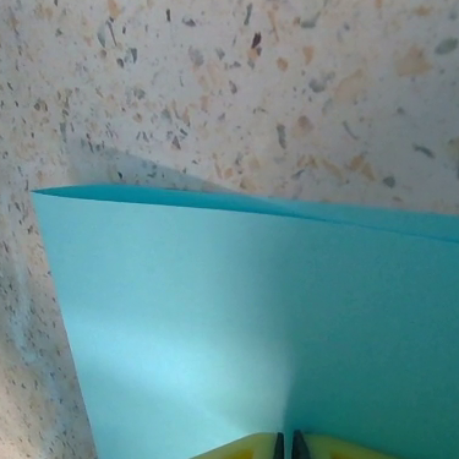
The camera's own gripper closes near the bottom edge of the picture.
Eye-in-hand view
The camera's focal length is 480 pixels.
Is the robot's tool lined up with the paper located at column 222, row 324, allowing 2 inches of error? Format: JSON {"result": true}
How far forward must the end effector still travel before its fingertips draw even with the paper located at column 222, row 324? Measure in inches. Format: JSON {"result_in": 0.4}
